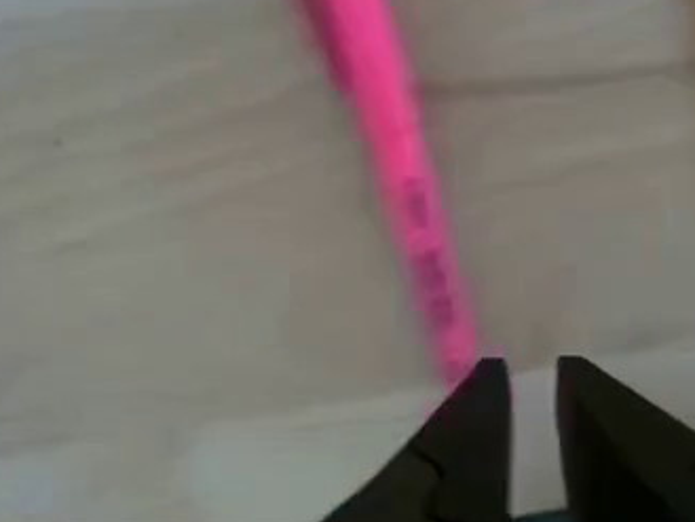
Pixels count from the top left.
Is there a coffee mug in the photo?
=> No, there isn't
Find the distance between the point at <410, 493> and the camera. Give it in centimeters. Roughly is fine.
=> 6 cm
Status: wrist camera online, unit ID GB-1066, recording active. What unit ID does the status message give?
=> GB-1066
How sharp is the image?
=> Blurry and out of focus
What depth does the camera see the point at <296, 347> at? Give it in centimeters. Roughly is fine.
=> 17 cm
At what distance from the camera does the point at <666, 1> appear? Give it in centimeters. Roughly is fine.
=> 13 cm
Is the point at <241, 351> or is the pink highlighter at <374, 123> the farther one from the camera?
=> the point at <241, 351>
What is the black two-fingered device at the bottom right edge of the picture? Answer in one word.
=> Gripper
